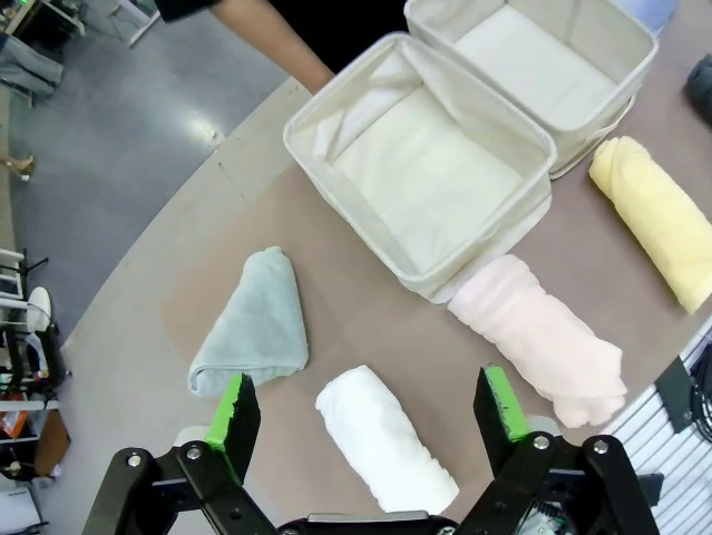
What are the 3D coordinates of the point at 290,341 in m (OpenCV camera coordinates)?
(-0.087, 0.098, 0.522)

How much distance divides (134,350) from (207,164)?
40.65 inches

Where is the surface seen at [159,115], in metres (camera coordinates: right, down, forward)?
(-1.174, -0.915, 2.105)

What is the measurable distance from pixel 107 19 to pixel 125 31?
274 millimetres

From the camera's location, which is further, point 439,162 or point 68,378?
point 68,378

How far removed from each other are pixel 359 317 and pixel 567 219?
31.3 centimetres

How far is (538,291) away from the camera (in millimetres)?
414

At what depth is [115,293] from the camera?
1.971m

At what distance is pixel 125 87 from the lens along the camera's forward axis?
233.8 centimetres

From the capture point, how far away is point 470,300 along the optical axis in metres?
0.438

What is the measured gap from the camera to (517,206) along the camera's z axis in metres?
0.403

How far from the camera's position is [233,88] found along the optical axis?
1.915 metres

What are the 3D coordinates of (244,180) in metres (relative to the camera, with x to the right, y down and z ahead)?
(-0.507, -0.399, 1.762)

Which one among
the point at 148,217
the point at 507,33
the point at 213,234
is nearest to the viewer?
the point at 507,33

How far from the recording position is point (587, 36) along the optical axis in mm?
446

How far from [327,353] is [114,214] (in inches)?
83.95

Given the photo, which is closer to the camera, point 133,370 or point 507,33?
point 507,33

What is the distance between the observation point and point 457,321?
50.8cm

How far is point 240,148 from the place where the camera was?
181.0 centimetres

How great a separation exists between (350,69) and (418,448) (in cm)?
49.1

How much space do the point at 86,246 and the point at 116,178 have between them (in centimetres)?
47.8

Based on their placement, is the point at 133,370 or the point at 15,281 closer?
the point at 133,370

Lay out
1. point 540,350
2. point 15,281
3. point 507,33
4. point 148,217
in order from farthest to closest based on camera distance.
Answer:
point 15,281
point 148,217
point 507,33
point 540,350
